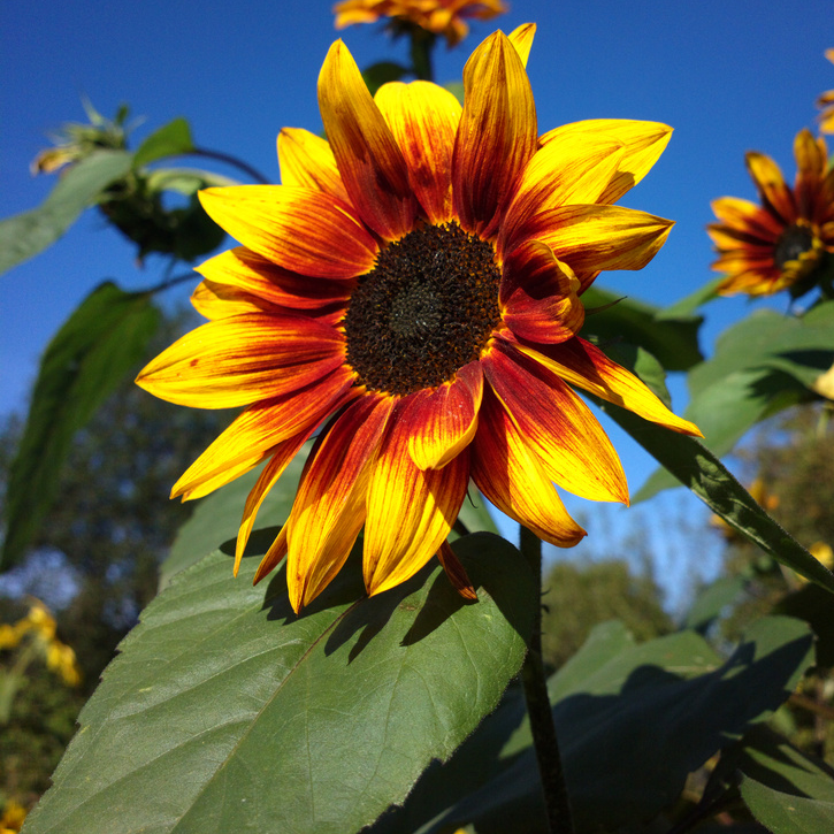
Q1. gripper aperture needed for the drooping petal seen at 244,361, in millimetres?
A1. 20mm

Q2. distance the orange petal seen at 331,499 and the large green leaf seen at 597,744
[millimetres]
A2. 122mm

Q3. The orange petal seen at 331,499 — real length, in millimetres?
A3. 47mm

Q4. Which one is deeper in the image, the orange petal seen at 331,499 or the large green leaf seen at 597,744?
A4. the large green leaf

